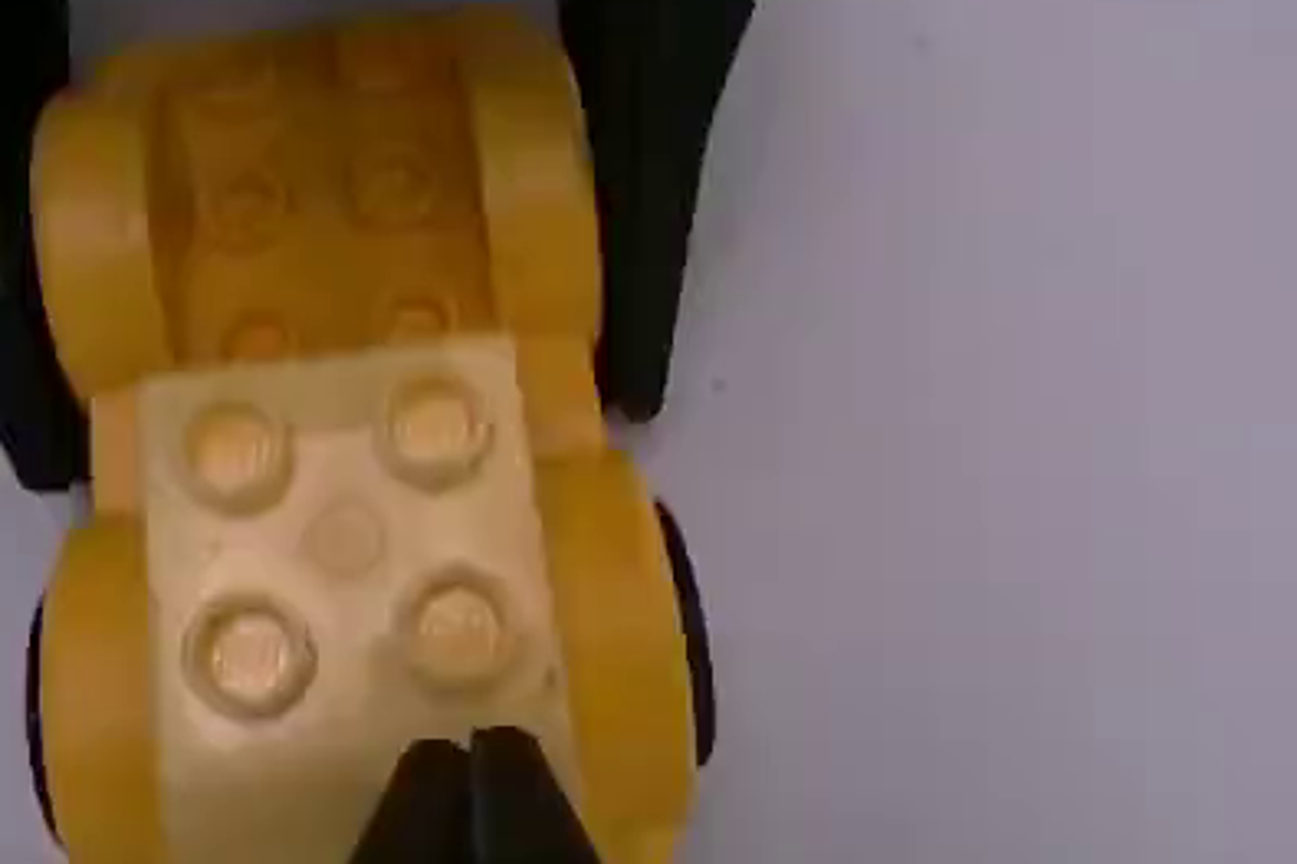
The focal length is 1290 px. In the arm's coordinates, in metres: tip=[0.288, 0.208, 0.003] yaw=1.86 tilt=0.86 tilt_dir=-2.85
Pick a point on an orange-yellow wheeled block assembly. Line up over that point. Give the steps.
Orange-yellow wheeled block assembly: pixel (372, 533)
Where the gripper would land: (479, 831)
Gap right in the picture ≈ -0.008 m
Gap up in the picture ≈ 0.022 m
Picture right, in the arm's axes = (cos(yaw), sin(yaw)) = (cos(1.86), sin(1.86)) = (-0.285, 0.958)
Picture up, in the arm's axes = (-sin(yaw), cos(yaw)) = (-0.958, -0.285)
Move = gap right × picture right + gap up × picture up = -0.008 × (-0.285, 0.958) + 0.022 × (-0.958, -0.285) = (-0.019, -0.014) m
Target = tip + move = (0.288, 0.208) + (-0.019, -0.014) = (0.269, 0.194) m
Distance to move = √((-0.019)² + (-0.014)²) = 0.024 m
Lined up before the move (within 0.02 m)? 0.024 ≥ 0.02, so no
